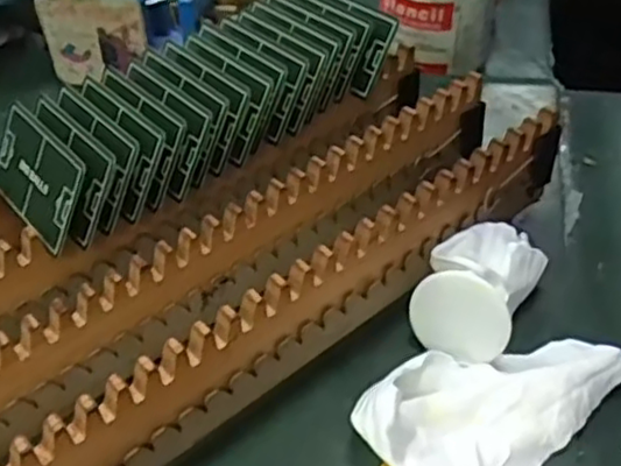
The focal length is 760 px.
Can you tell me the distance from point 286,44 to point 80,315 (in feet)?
0.66

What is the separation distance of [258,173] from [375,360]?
0.14m

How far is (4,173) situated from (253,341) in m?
0.18

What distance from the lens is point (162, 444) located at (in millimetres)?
333

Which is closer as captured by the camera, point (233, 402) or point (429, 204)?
point (233, 402)

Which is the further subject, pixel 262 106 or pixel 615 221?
pixel 615 221

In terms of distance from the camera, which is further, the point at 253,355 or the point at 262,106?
the point at 262,106

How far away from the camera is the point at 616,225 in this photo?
0.49m

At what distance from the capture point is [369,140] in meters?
0.43

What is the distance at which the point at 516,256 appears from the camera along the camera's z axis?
0.41 metres

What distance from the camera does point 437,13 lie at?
60.3 cm

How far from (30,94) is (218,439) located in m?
0.36

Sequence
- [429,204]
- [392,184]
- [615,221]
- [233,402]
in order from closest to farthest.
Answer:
[233,402] < [429,204] < [392,184] < [615,221]

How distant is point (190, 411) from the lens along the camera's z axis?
339mm

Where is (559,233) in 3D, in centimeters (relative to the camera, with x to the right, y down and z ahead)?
(15.6, 0.0, 47.5)

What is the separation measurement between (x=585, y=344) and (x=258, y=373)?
179mm

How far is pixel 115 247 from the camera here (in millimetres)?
409

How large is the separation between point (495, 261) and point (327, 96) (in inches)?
5.69

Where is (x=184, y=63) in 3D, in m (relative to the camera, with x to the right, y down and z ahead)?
(-0.072, -0.097, 0.432)

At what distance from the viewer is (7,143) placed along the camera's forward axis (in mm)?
409

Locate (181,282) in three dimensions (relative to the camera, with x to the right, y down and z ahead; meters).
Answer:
(-0.065, 0.025, 0.377)

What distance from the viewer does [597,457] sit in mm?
374

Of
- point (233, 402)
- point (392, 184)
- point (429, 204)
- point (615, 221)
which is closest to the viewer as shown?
point (233, 402)
